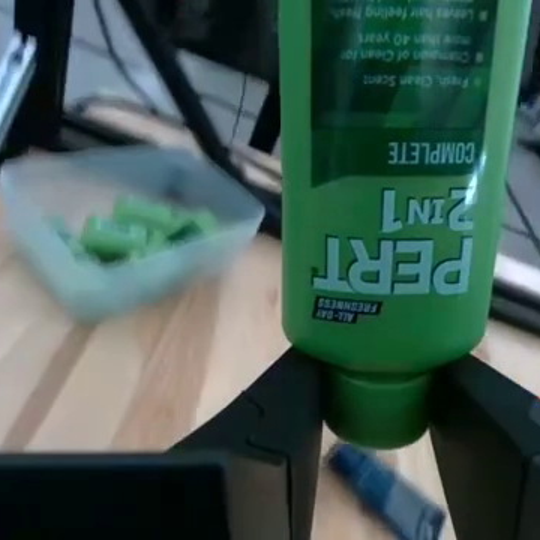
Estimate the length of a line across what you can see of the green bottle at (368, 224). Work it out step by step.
Physical size ≈ 3.4 cm
Opposite edges: (284, 224), (500, 224)
Apparent size = 500 − 284 = 216 px
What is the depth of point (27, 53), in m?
0.436
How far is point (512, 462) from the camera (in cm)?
6.3
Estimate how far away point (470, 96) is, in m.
0.068
